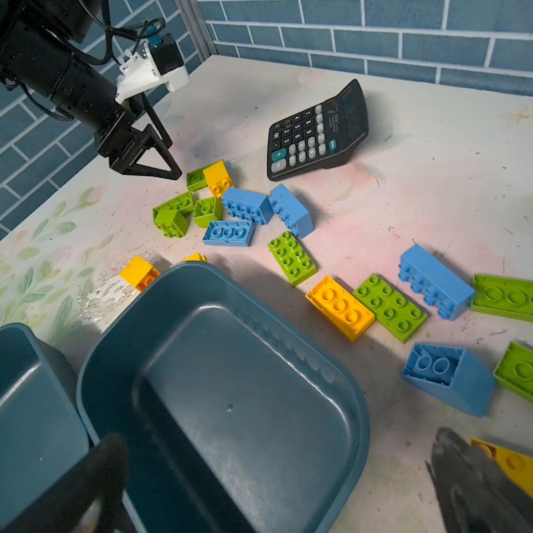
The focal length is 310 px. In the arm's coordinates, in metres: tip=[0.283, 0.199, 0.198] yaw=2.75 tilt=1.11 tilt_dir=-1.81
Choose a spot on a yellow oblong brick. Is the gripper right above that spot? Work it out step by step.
Yellow oblong brick: pixel (531, 478)
Spot straight below the gripper: (336, 483)
Offset right in the image: about 0.126 m
Offset up in the image: about 0.000 m
Image right, in the arm's axes = (cos(yaw), sin(yaw)) = (cos(2.75), sin(2.75)) = (-0.924, 0.382)
Image up, in the arm's axes = (-sin(yaw), cos(yaw)) = (-0.382, -0.924)
Move = offset right * image right + offset up * image up = 0.126 * (-0.924, 0.382) + 0.000 * (-0.382, -0.924) = (-0.116, 0.048) m
New position = tip + move = (0.283, 0.199) + (-0.116, 0.048) = (0.167, 0.247) m
Distance to move = sqrt((-0.116)^2 + 0.048^2) = 0.126 m
Lined up (within 0.02 m)? 0.126 >= 0.02, so no
